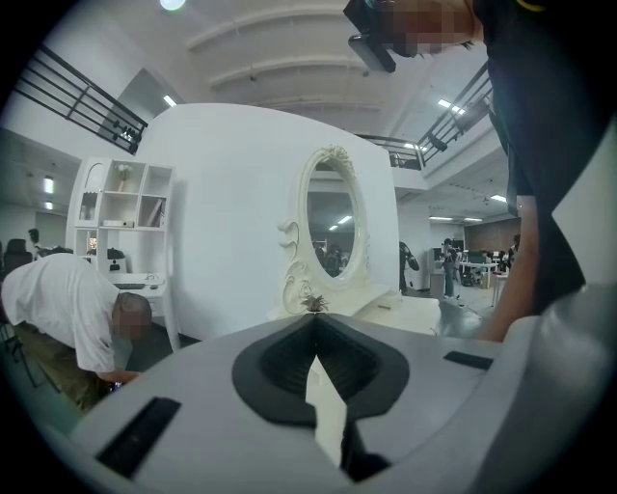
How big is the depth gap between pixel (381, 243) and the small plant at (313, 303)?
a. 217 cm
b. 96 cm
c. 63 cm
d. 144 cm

c.

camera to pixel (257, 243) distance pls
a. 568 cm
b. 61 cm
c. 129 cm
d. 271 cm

c.

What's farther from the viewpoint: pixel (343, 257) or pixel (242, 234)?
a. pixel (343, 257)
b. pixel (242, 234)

b.

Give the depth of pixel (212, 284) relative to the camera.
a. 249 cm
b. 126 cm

b.

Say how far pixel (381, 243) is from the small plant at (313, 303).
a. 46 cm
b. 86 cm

b.

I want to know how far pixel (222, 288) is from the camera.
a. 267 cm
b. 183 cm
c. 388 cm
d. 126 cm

d.

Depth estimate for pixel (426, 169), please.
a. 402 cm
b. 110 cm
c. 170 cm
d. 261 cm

d.

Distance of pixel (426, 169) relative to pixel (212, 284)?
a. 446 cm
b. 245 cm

a.

